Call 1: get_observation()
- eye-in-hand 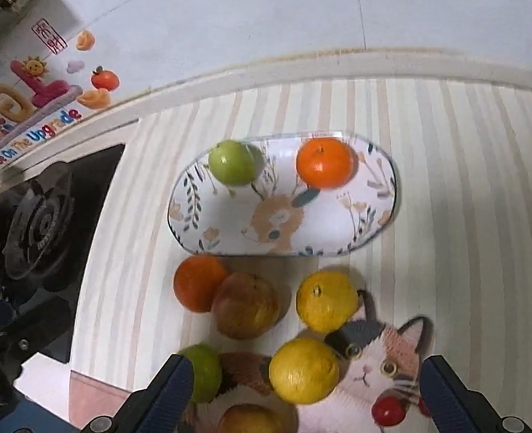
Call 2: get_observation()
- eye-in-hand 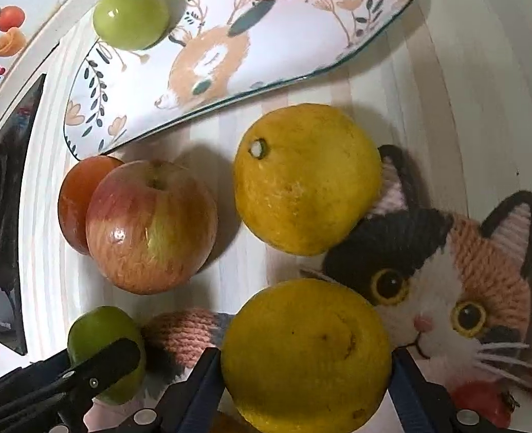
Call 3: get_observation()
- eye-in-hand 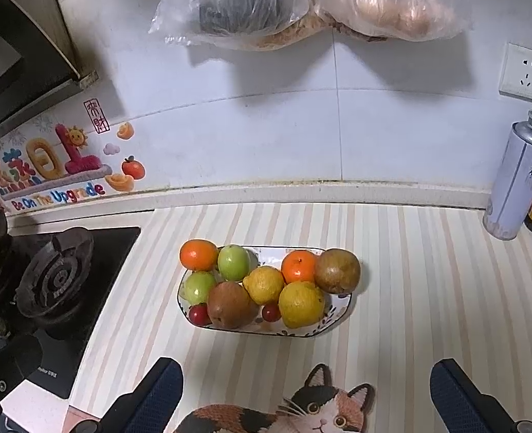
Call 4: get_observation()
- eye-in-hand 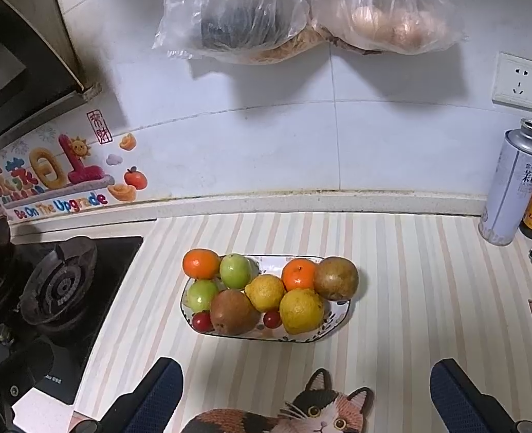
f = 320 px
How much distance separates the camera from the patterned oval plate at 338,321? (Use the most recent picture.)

It's about 41.9 cm away.

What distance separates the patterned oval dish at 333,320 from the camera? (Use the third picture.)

Roughly 40.7 cm from the viewpoint.

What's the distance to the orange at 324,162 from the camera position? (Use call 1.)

Its depth is about 32.7 cm.

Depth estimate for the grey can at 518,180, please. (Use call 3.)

It's about 38.8 cm away.

